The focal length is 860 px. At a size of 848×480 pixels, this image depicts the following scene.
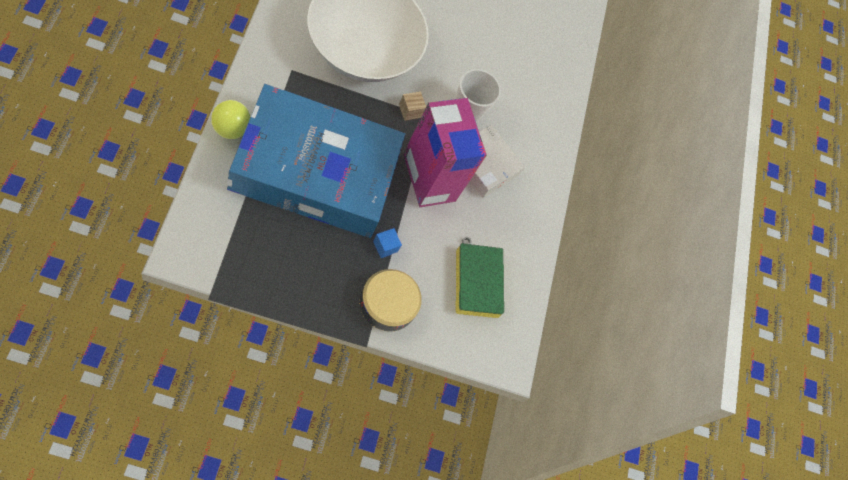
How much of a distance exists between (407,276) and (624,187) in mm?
631

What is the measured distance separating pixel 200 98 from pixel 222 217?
1.022 meters

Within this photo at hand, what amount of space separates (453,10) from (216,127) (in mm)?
481

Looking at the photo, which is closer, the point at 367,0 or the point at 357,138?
the point at 357,138

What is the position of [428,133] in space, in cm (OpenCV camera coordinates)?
(0.6, -15.2, 122.7)

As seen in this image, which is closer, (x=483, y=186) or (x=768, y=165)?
(x=483, y=186)

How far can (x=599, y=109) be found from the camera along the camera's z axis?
2.036 meters

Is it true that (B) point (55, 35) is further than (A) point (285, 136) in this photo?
Yes

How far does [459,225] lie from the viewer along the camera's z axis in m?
1.324

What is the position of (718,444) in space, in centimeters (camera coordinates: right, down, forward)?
(73.8, 51.2, 215.7)

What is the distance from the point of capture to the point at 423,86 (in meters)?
1.405

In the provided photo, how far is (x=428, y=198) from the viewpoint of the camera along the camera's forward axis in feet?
4.238

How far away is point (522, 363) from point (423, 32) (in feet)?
1.788

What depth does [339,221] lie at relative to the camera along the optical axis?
1253 millimetres

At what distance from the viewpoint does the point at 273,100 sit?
1255mm

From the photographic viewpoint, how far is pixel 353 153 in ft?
4.118

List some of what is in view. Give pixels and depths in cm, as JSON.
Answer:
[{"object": "cup", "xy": [479, 91], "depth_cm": 138.5}, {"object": "box", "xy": [444, 152], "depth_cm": 118.3}]

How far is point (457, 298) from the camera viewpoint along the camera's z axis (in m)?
1.265
